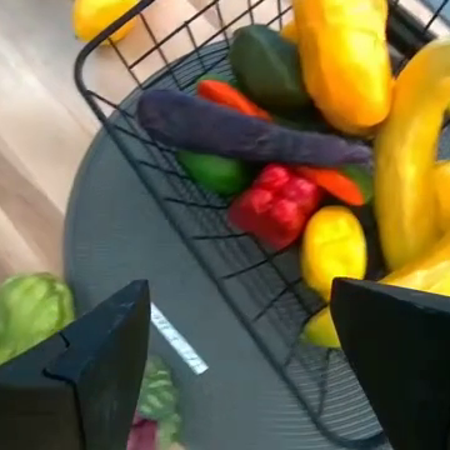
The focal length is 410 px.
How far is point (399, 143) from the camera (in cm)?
27.7
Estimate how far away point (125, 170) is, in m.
0.37
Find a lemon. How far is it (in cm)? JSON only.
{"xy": [335, 244], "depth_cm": 29.2}
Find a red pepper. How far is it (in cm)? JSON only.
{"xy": [273, 206], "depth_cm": 27.8}
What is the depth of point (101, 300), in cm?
35.8
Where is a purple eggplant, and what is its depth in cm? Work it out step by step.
Location: (248, 130)
Endpoints: (137, 107), (340, 166)
Apparent size = √((340 - 137)² + (166 - 107)²) = 211 px
Actual size ≈ 14.5 cm
Depth = focal length × actual size / apparent size = 410 × 14.5 / 211 = 28.2 cm
